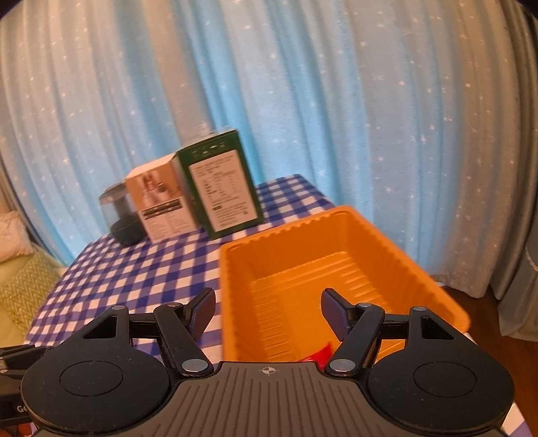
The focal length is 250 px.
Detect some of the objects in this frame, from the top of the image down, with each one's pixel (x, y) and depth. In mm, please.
- green box: [217, 175], 474 mm
- orange product box: [155, 189], 544 mm
- orange plastic bin: [273, 281], 378 mm
- red object: [321, 356], 239 mm

